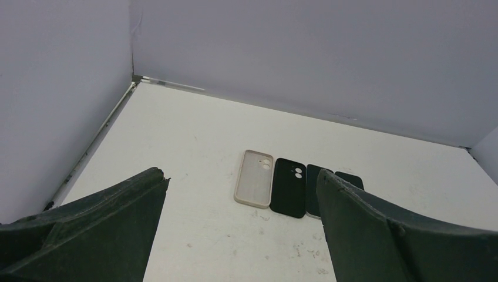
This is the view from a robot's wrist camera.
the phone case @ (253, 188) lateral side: right
